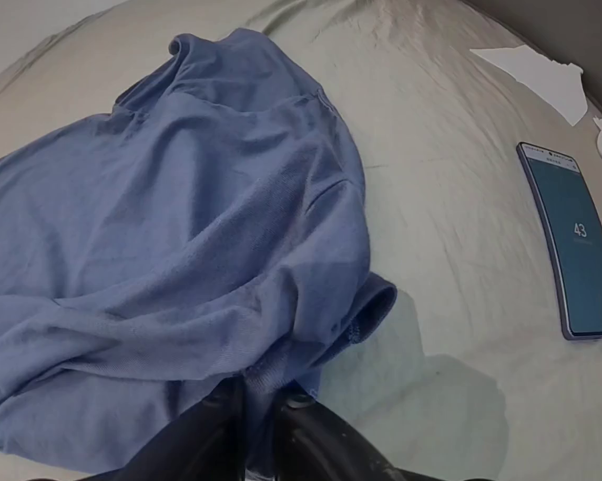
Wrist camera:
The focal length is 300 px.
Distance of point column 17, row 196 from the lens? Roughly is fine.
23 cm

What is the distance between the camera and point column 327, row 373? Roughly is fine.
14 cm

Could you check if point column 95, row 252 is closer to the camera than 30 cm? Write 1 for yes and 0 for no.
1

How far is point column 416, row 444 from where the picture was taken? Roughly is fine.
12 cm

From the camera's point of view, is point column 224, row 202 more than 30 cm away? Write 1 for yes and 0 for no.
0

